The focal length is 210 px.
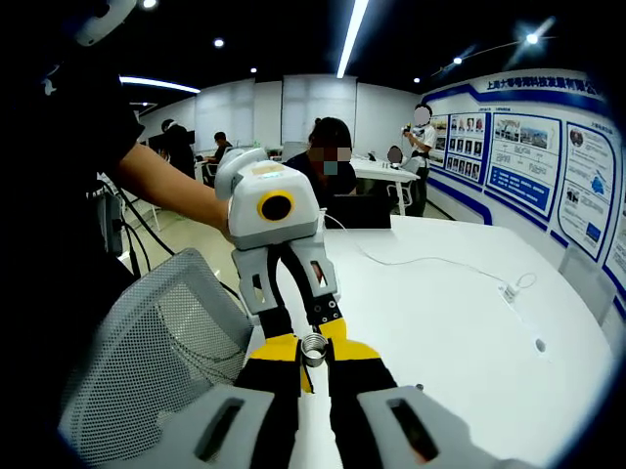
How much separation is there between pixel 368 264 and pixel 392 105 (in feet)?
16.018

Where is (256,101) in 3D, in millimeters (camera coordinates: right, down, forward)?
(-1374, -3237, 3780)

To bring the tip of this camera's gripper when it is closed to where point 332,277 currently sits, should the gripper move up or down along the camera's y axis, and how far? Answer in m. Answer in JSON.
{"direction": "up", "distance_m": 0.031}

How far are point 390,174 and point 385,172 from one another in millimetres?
57

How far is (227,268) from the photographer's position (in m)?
1.713

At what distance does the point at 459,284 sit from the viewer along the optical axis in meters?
0.409

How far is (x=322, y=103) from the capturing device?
3.848 meters

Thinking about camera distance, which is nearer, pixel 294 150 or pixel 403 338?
pixel 403 338

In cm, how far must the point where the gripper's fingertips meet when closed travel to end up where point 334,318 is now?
2.8

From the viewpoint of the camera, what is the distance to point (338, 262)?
19.46 inches

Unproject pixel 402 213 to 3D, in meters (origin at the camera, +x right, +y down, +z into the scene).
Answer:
(0.953, -0.315, 2.134)

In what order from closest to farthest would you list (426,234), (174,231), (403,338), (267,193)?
1. (267,193)
2. (403,338)
3. (426,234)
4. (174,231)

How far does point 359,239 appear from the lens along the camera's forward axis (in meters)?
0.603

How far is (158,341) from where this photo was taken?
0.580 feet

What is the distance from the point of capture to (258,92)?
3685 millimetres

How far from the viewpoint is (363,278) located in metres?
0.438

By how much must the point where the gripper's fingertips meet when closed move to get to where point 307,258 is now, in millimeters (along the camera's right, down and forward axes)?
(-12, -47, 53)

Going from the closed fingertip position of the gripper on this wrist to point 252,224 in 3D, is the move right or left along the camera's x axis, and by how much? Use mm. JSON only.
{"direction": "left", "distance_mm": 54}

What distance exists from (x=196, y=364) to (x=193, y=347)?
1.07 inches

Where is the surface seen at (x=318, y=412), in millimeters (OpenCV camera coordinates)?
(2, 211, 189)

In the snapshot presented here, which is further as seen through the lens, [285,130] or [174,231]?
[285,130]

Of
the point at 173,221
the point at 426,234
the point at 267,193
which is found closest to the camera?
the point at 267,193

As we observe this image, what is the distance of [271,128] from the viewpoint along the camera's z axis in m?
4.081

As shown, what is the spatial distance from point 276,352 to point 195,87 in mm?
5931

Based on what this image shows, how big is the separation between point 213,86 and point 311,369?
573.1 cm

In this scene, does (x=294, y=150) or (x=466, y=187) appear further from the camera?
(x=294, y=150)

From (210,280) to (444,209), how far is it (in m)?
3.951
